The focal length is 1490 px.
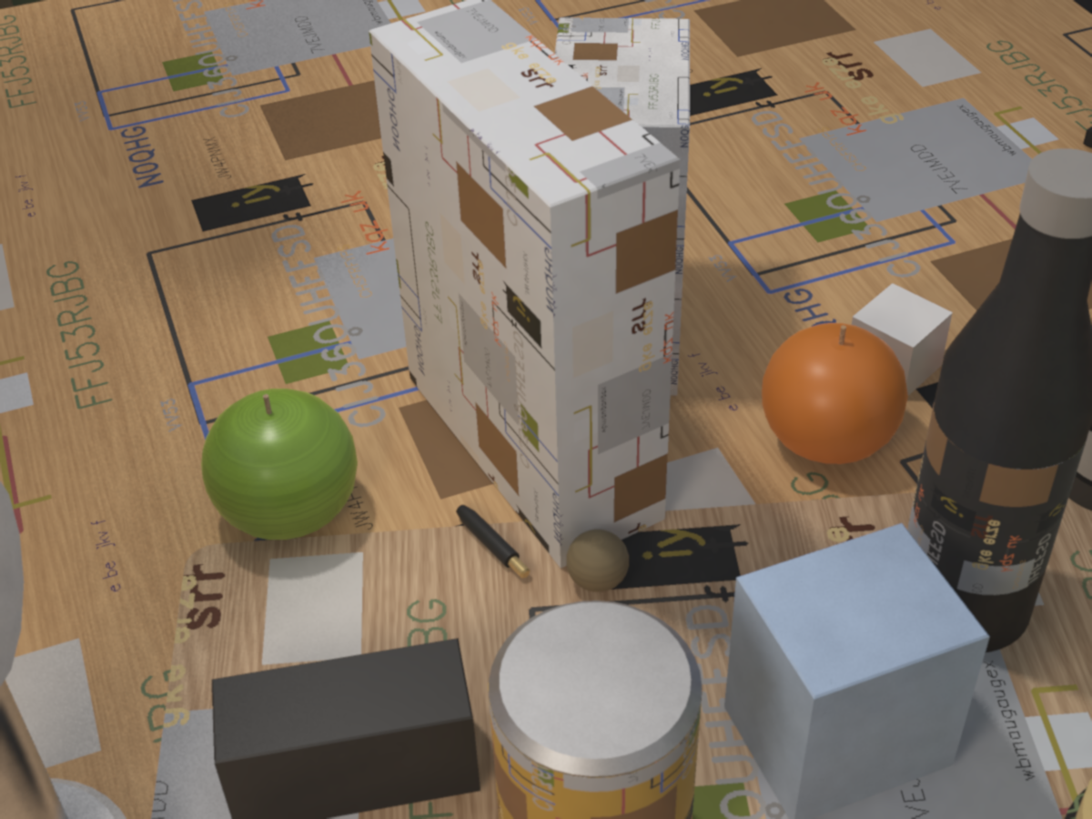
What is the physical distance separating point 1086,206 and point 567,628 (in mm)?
230

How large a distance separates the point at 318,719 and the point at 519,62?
0.28 metres

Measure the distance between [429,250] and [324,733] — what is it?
232 millimetres

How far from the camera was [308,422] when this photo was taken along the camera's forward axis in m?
0.68

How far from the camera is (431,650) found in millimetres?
597

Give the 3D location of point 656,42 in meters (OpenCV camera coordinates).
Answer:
(0.053, -0.177, 0.720)

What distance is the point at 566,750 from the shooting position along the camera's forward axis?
49.4 centimetres

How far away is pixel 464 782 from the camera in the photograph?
1.976ft

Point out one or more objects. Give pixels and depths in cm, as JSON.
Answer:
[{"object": "bottle", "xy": [1014, 409], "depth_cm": 55.8}]

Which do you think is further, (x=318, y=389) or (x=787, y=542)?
(x=318, y=389)

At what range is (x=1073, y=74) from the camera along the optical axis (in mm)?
998

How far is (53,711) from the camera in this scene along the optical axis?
0.65m

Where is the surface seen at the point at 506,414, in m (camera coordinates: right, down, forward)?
(-0.018, 0.002, 0.680)

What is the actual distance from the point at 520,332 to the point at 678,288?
0.425 feet

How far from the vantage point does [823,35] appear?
1.04m

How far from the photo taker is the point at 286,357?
2.656ft

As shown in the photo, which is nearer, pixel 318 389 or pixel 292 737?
pixel 292 737
